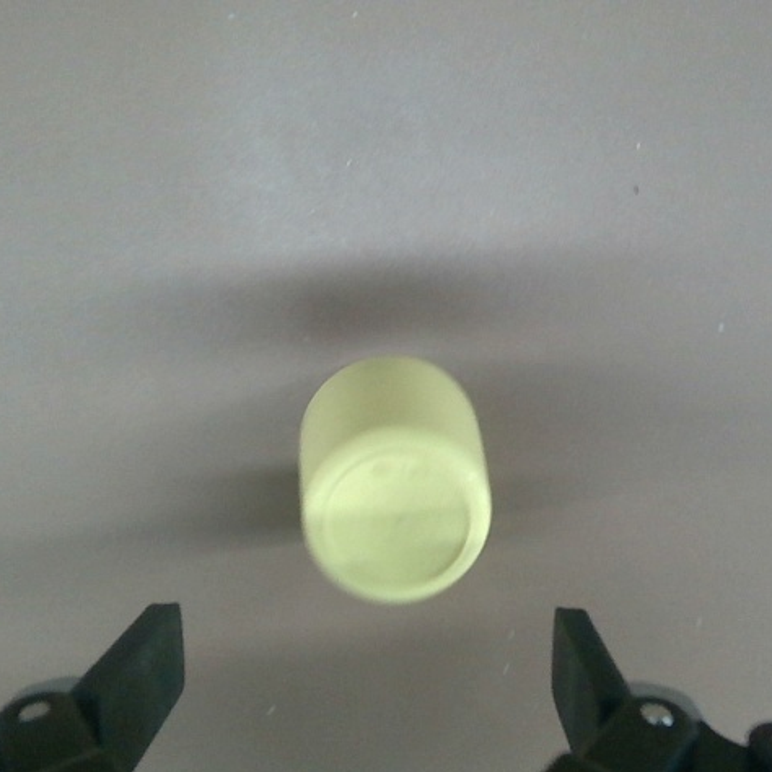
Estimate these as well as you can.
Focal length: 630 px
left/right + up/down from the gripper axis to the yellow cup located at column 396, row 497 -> right by 0.5 centimeters, up by 2.7 centimeters
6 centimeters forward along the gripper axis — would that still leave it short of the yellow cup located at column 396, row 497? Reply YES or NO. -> NO
